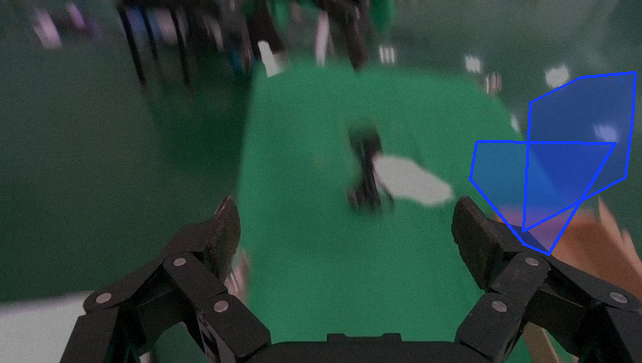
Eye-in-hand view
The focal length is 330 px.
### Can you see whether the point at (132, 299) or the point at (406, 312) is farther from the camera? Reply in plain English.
The point at (406, 312).

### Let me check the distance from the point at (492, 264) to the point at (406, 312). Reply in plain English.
About 33.1 cm apart.

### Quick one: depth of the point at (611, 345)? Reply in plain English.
The point at (611, 345) sits about 7.7 cm away.

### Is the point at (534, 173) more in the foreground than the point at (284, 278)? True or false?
False.

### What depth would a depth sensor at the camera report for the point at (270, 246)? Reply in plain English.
About 44.4 cm from the camera.

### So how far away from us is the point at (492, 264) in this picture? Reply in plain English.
Estimated at 11.4 cm.

